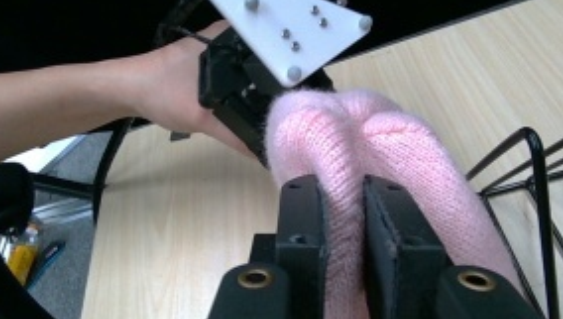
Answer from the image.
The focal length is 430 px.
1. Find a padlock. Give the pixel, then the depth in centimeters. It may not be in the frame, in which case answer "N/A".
N/A
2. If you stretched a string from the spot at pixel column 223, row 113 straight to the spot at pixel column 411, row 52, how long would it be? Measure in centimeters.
Close to 24.6 cm.
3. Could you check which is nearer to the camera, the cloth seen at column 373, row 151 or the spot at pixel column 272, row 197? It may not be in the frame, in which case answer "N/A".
The cloth seen at column 373, row 151 sits closer.
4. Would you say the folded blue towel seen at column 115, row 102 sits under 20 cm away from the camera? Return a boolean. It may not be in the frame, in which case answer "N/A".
N/A
